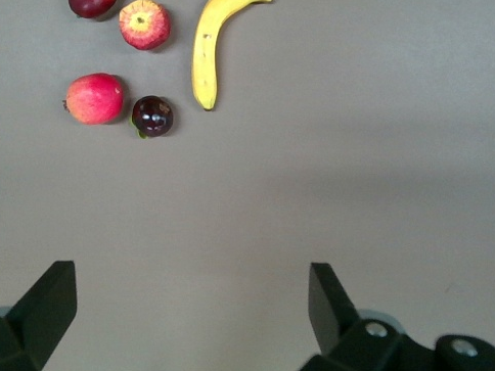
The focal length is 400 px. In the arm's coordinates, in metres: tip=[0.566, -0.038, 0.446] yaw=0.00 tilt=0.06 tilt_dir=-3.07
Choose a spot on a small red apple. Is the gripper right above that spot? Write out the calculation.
Small red apple: at (144, 20)
Spot straight below the gripper: (229, 146)
Offset right in the picture ≈ -0.108 m
Offset up in the picture ≈ 0.180 m
Picture right, in the arm's axes = (cos(yaw), sin(yaw)) = (cos(0.00), sin(0.00)) = (1.000, 0.000)
Picture up, in the arm's axes = (-sin(yaw), cos(yaw)) = (0.000, 1.000)
Move = offset right × picture right + offset up × picture up = -0.108 × (1.000, 0.000) + 0.180 × (0.000, 1.000) = (-0.108, 0.180) m
Goal = tip + move = (0.566, -0.038) + (-0.108, 0.180) = (0.458, 0.142) m
Distance to move = √((-0.108)² + 0.180²) = 0.210 m
Lined up (within 0.02 m)? 0.210 ≥ 0.02, so no
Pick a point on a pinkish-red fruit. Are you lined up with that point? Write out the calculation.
Pinkish-red fruit: at (94, 97)
Spot straight below the gripper: (229, 146)
Offset right in the picture ≈ -0.183 m
Offset up in the picture ≈ 0.078 m
Picture right, in the arm's axes = (cos(yaw), sin(yaw)) = (cos(0.00), sin(0.00)) = (1.000, 0.000)
Picture up, in the arm's axes = (-sin(yaw), cos(yaw)) = (0.000, 1.000)
Move = offset right × picture right + offset up × picture up = -0.183 × (1.000, 0.000) + 0.078 × (0.000, 1.000) = (-0.183, 0.078) m
Goal = tip + move = (0.566, -0.038) + (-0.183, 0.078) = (0.383, 0.040) m
Distance to move = √((-0.183)² + 0.078²) = 0.199 m
Lined up (within 0.02 m)? 0.199 ≥ 0.02, so no
